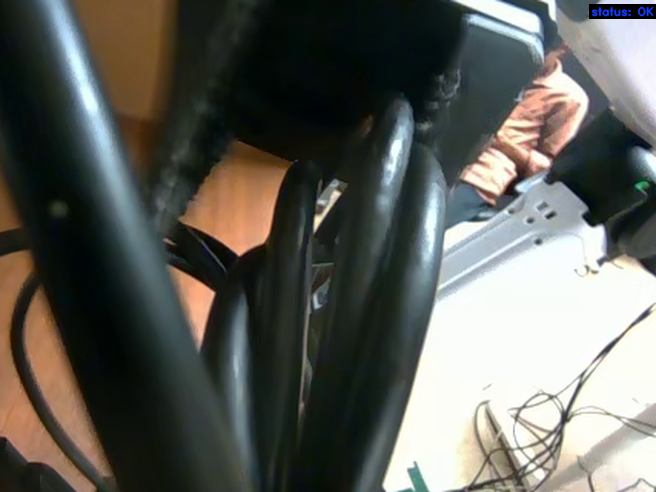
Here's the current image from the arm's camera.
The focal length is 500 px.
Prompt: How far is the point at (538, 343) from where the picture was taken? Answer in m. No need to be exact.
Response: 2.2 meters

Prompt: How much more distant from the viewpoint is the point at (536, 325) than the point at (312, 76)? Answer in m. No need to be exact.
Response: 2.2 meters

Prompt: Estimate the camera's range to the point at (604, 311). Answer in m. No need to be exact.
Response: 2.6 meters

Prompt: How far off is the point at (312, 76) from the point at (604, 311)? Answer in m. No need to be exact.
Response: 2.9 meters

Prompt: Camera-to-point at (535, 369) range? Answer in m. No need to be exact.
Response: 2.1 meters

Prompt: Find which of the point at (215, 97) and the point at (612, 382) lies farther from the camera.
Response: the point at (612, 382)

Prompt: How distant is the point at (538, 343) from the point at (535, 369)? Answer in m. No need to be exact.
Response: 0.2 meters

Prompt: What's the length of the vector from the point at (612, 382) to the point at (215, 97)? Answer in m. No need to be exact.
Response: 1.7 meters

